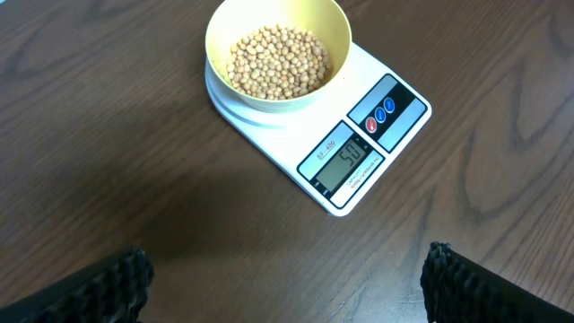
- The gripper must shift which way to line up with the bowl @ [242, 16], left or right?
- Left.
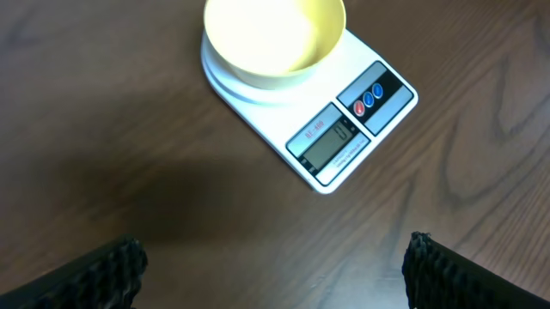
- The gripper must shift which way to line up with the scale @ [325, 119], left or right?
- Right.
